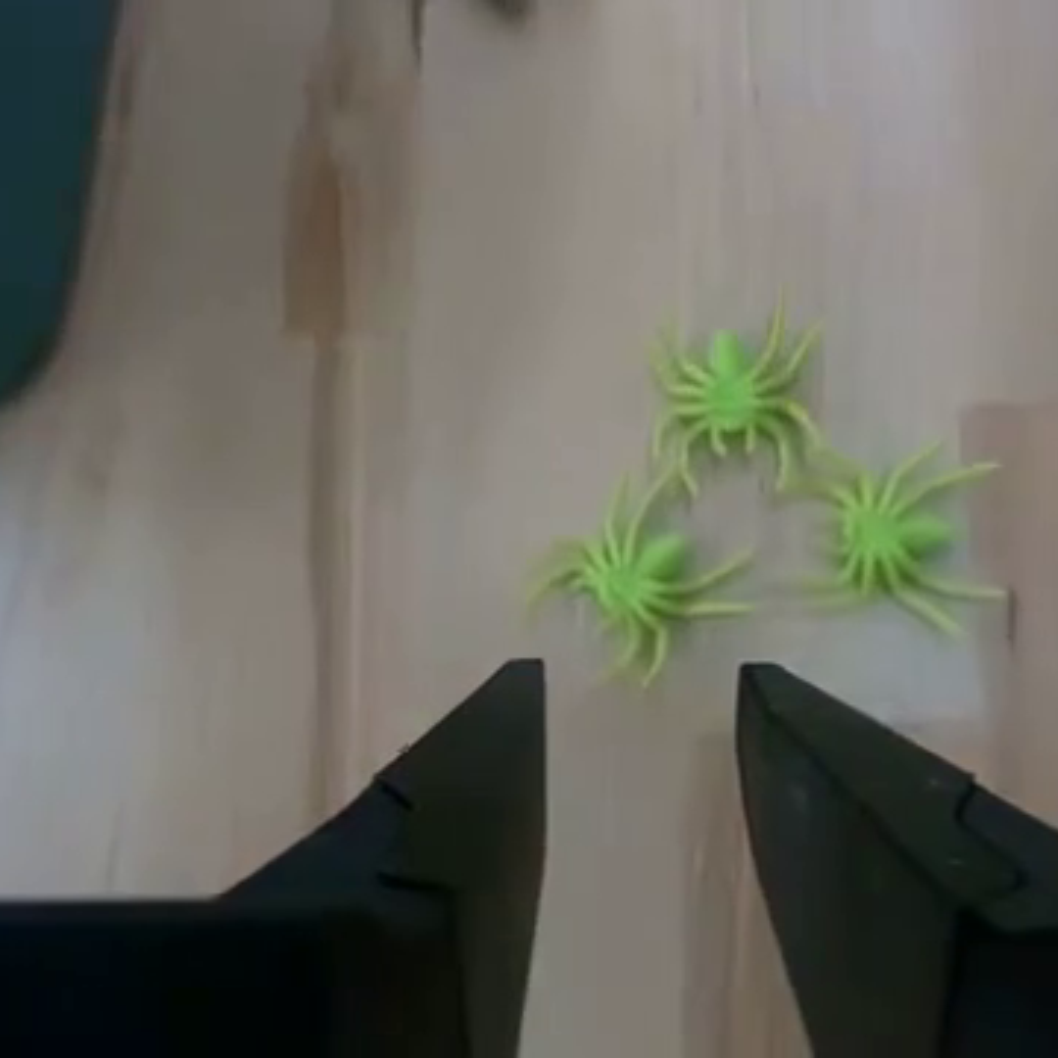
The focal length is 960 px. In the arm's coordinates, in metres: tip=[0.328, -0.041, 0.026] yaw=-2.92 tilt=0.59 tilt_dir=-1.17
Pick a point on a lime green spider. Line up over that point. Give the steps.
Lime green spider: pixel (618, 571)
Going straight down, the gripper lands at: (654, 716)
Offset right in the picture ≈ -0.004 m
Offset up in the picture ≈ 0.021 m
Picture right, in the arm's axes = (cos(yaw), sin(yaw)) = (cos(-2.92), sin(-2.92)) = (-0.976, -0.220)
Picture up, in the arm's axes = (-sin(yaw), cos(yaw)) = (0.220, -0.976)
Move = offset right × picture right + offset up × picture up = -0.004 × (-0.976, -0.220) + 0.021 × (0.220, -0.976) = (0.009, -0.020) m
New position = tip + move = (0.328, -0.041) + (0.009, -0.020) = (0.337, -0.061) m
Length of the move = √(0.009² + (-0.020)²) = 0.022 m
Already lined up (within 0.02 m)? 0.022 ≥ 0.02, so no
